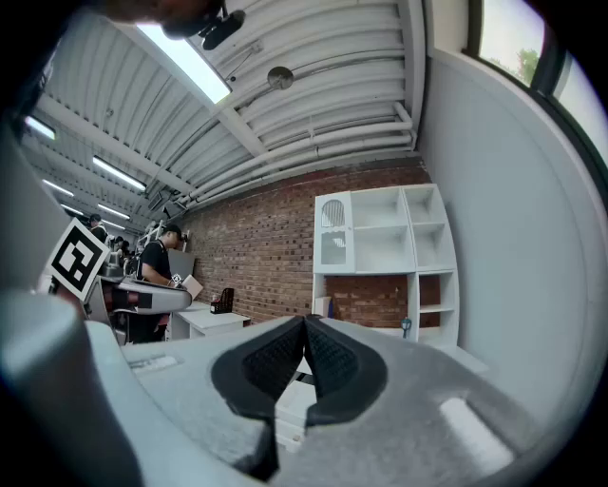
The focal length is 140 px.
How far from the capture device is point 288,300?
4.543 feet

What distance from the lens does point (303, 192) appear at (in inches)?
67.00

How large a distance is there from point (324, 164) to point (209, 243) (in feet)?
7.106

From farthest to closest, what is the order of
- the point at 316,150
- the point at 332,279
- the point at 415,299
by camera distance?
1. the point at 316,150
2. the point at 332,279
3. the point at 415,299

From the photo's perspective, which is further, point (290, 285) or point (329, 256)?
point (290, 285)

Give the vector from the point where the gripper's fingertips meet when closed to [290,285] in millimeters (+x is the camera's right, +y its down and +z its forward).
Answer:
(-143, 390, 1315)

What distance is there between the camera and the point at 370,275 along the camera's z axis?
3.585ft

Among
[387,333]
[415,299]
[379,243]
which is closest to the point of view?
[415,299]

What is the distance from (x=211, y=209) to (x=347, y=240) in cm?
263.2

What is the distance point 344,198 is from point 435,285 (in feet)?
3.433

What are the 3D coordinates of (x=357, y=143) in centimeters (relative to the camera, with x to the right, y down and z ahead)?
(54.2, -102.0, 124.8)

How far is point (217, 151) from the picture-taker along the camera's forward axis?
1755 mm

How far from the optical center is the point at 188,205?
8.052 feet

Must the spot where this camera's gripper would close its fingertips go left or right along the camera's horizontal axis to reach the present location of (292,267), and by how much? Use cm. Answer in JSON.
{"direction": "left", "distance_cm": 12.6}

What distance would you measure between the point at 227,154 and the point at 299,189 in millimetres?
1312

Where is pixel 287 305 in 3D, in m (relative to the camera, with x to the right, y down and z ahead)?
(-0.177, 0.641, 1.372)

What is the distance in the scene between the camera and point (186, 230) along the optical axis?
268.2cm

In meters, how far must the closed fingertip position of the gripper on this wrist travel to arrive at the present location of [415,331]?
1.048

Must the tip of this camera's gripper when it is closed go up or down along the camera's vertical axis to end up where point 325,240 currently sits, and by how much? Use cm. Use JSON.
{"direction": "up", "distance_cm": 7.0}

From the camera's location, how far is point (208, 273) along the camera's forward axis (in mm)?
1964

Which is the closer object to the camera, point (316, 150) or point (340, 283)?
point (340, 283)

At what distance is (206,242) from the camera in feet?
7.233

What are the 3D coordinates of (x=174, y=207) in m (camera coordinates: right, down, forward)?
(-3.157, -0.838, 2.701)

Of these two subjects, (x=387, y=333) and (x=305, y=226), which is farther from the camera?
(x=305, y=226)

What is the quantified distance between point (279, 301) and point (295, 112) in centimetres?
210.3

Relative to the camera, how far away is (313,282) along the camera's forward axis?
40.44 inches

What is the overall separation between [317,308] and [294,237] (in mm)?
847
